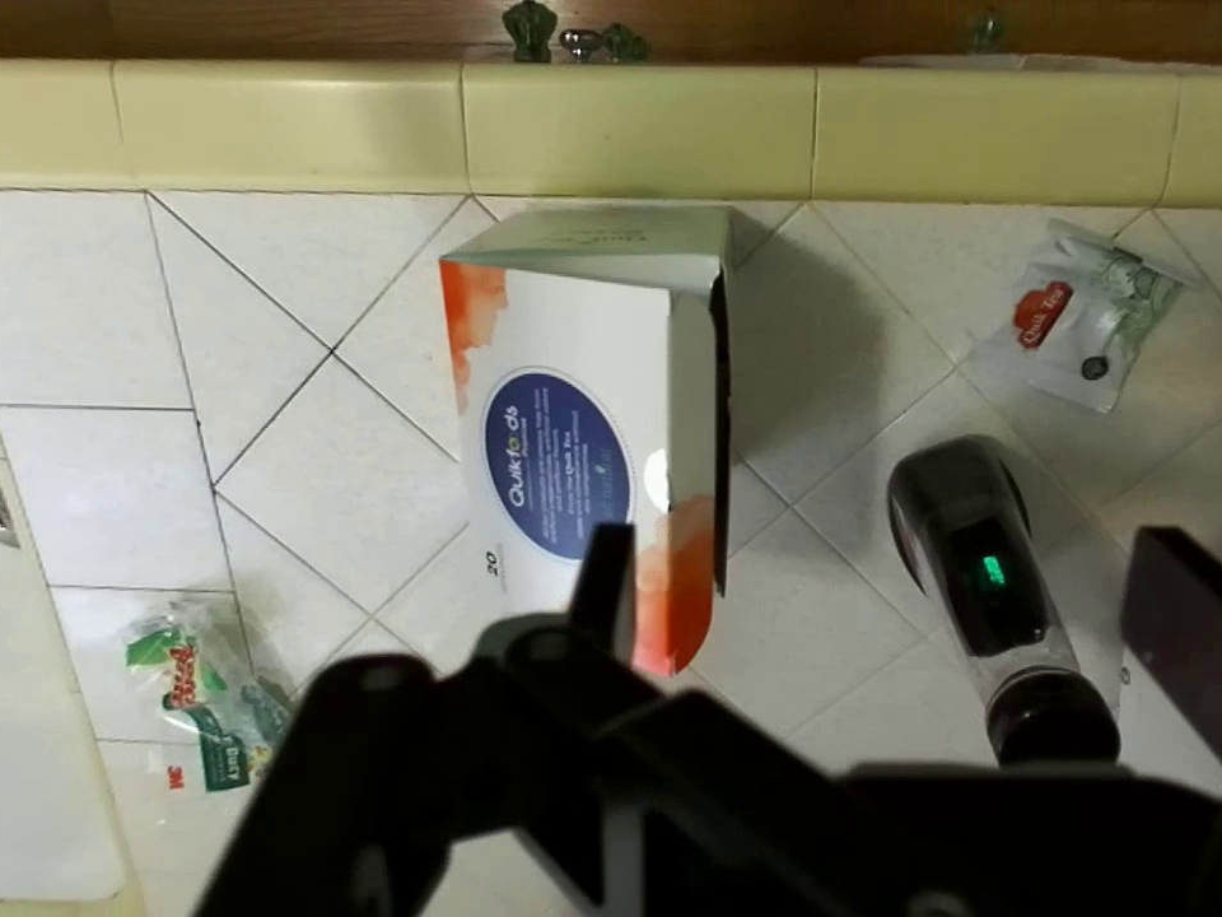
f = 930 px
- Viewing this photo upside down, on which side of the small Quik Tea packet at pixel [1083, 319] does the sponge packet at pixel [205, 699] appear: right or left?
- right
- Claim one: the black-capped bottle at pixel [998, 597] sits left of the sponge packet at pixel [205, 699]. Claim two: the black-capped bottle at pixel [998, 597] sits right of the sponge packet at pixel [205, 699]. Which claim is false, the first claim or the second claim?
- the first claim
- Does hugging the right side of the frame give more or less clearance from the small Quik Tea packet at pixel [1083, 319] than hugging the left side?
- less
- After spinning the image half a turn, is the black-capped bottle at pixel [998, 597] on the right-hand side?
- no
